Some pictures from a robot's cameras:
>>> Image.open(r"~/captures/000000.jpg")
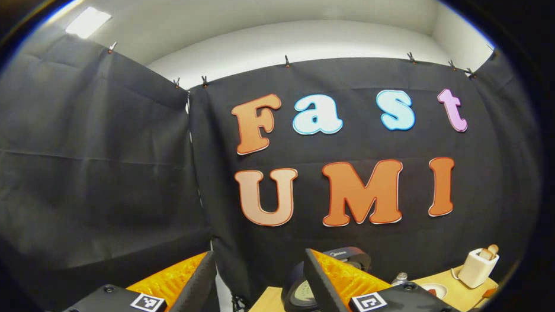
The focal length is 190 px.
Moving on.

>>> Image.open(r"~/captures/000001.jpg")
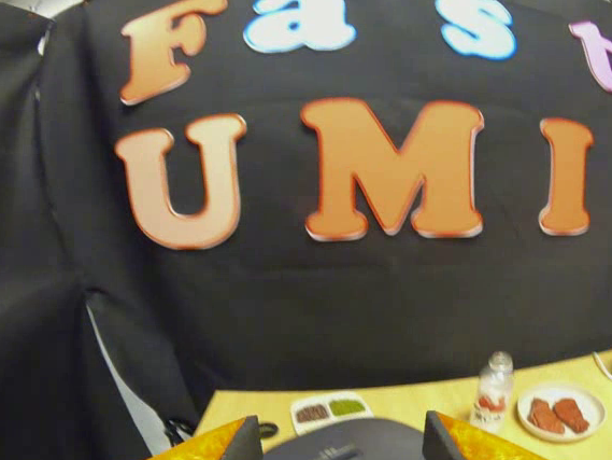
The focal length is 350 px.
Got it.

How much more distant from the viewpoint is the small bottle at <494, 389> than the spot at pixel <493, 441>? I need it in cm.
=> My estimate is 33.7 cm.
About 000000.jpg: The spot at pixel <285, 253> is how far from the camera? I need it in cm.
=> It's 83.5 cm away.
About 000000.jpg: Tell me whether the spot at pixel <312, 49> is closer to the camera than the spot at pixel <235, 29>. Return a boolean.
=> true
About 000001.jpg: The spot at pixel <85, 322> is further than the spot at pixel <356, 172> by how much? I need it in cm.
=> 13.1 cm farther.
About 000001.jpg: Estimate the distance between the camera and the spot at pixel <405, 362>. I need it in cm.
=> It's roughly 71.9 cm from the lens.
